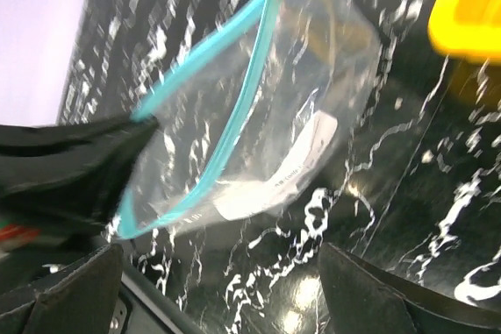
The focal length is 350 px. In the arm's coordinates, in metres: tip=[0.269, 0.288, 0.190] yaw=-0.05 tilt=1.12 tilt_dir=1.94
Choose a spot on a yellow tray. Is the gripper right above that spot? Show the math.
Yellow tray: pixel (464, 21)
Where the gripper would land: (359, 245)
Gap right in the picture: about 0.087 m
Gap up in the picture: about 0.131 m
Picture right, in the arm's axes = (cos(yaw), sin(yaw)) = (cos(-0.05), sin(-0.05)) = (0.999, -0.050)
Picture up, in the arm's axes = (-sin(yaw), cos(yaw)) = (0.050, 0.999)
Move = gap right * picture right + gap up * picture up = 0.087 * (0.999, -0.050) + 0.131 * (0.050, 0.999) = (0.093, 0.127) m
Target = tip + move = (0.269, 0.288) + (0.093, 0.127) = (0.362, 0.415) m
Distance to move = sqrt(0.093^2 + 0.127^2) = 0.157 m
Lined up (within 0.02 m)? 0.157 >= 0.02, so no
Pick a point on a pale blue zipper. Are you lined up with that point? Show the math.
Pale blue zipper: pixel (156, 97)
Where the gripper would land: (359, 245)
Gap right in the picture: about -0.069 m
Gap up in the picture: about 0.096 m
Picture right, in the arm's axes = (cos(yaw), sin(yaw)) = (cos(-0.05), sin(-0.05)) = (0.999, -0.050)
Picture up, in the arm's axes = (-sin(yaw), cos(yaw)) = (0.050, 0.999)
Move = gap right * picture right + gap up * picture up = -0.069 * (0.999, -0.050) + 0.096 * (0.050, 0.999) = (-0.064, 0.099) m
Target = tip + move = (0.269, 0.288) + (-0.064, 0.099) = (0.205, 0.387) m
Distance to move = sqrt((-0.064)^2 + 0.099^2) = 0.118 m
Lined up (within 0.02 m)? 0.118 >= 0.02, so no
